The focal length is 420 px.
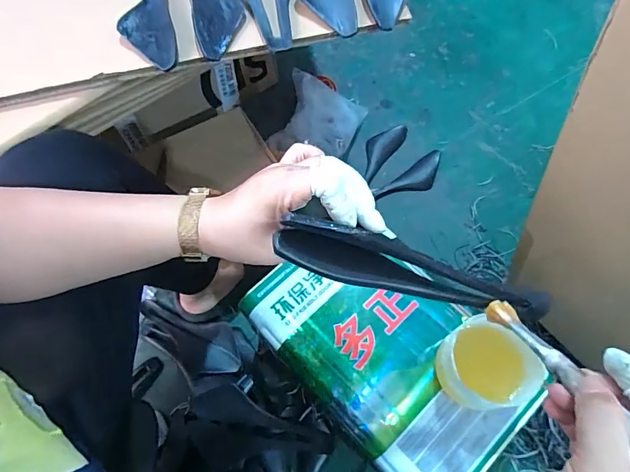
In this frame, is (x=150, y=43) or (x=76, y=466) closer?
(x=76, y=466)

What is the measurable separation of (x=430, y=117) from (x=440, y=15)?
1.082 ft

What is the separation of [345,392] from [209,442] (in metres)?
0.270

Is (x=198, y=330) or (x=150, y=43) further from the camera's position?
(x=198, y=330)

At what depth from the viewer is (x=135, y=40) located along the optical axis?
48.2cm

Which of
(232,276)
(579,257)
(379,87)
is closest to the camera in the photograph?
(579,257)

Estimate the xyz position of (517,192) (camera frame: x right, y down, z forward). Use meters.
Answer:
(0.418, -0.090, 0.871)

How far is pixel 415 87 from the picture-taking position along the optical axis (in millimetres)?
987

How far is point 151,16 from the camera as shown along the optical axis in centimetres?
50.0

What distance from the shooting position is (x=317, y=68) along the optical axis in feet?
3.435

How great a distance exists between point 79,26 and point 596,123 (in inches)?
27.45

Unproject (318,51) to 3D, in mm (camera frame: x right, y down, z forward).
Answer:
(9, -467, 1062)

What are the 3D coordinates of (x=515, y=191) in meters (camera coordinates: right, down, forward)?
(0.416, -0.092, 0.873)

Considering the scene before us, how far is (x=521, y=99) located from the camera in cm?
95.7

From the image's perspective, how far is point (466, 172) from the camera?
89.7cm

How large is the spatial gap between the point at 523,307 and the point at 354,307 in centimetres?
24.4

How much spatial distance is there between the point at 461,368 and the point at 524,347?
0.075 m

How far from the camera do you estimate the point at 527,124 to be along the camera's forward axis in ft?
3.056

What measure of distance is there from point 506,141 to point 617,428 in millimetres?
806

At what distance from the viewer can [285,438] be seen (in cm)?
63.7

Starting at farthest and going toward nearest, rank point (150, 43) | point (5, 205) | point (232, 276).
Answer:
point (232, 276)
point (150, 43)
point (5, 205)

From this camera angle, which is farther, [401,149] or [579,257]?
[401,149]

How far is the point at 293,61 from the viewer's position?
0.990m
